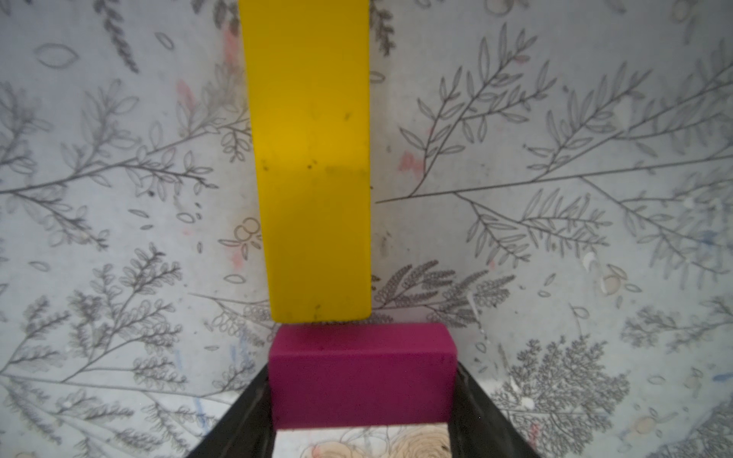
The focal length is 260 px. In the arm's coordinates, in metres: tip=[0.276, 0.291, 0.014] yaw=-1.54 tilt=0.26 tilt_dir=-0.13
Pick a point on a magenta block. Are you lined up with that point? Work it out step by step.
Magenta block: at (361, 357)
Going straight down, the gripper lands at: (364, 375)
Offset right in the image ≈ -0.002 m
Offset up in the image ≈ 0.015 m
Image right, in the arm's axes = (cos(yaw), sin(yaw)) = (cos(-1.54), sin(-1.54)) = (0.031, -1.000)
Image up, in the arm's axes = (-sin(yaw), cos(yaw)) = (1.000, 0.031)
Move = offset right * image right + offset up * image up = -0.002 * (0.031, -1.000) + 0.015 * (1.000, 0.031) = (0.015, 0.002) m
Goal = tip + move = (0.276, 0.291) + (0.015, 0.002) = (0.291, 0.293) m
Distance to move = sqrt(0.015^2 + 0.002^2) = 0.015 m
Lined up (within 0.02 m)? 0.015 < 0.02, so yes
